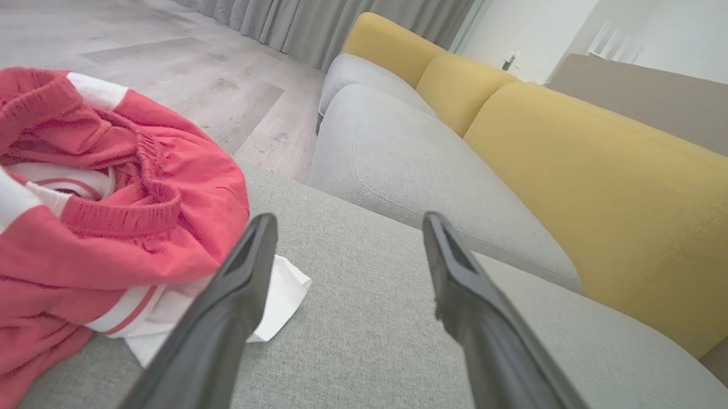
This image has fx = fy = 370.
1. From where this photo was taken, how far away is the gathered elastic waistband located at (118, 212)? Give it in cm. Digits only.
17.5
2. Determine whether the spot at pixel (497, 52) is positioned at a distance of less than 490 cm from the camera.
Yes
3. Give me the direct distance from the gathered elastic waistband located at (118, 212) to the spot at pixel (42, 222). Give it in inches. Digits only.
1.6
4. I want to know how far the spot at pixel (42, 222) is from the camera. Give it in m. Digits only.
0.135
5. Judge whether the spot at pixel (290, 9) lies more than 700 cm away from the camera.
No
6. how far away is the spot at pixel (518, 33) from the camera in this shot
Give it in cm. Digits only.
234.0
